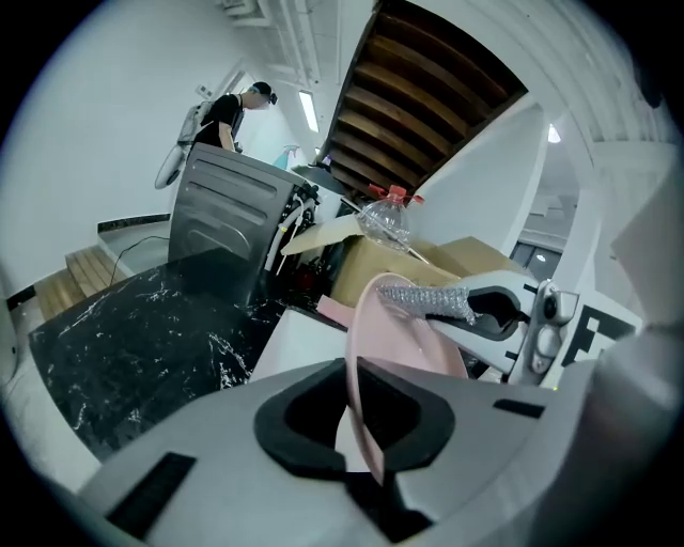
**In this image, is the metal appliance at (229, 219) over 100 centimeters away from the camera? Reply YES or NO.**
NO.

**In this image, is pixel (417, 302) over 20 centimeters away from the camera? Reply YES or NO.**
NO.

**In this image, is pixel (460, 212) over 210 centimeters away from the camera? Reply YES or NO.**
NO.

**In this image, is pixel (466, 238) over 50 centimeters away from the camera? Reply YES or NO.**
YES.

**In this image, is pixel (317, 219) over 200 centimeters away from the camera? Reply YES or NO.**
NO.

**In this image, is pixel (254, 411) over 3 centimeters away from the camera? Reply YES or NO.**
YES.

